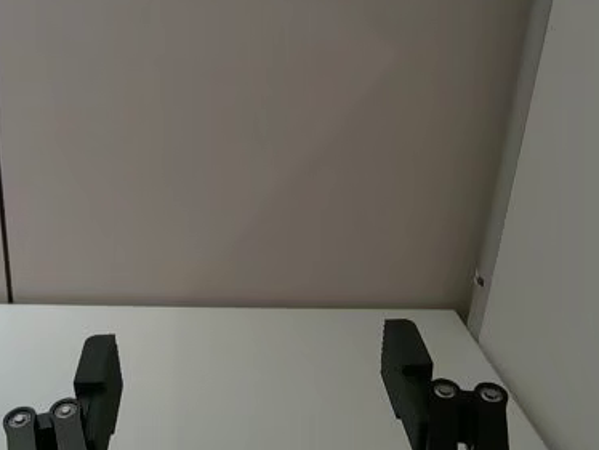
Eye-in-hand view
I need to know: is the spot at (x=85, y=305) nearer the camera than the spot at (x=20, y=87) is? No
Determine whether the spot at (x=426, y=31) is located at a distance greater than 43 in from the camera. No
Who's farther from the camera here, the spot at (x=385, y=29) or the spot at (x=268, y=269)? The spot at (x=268, y=269)
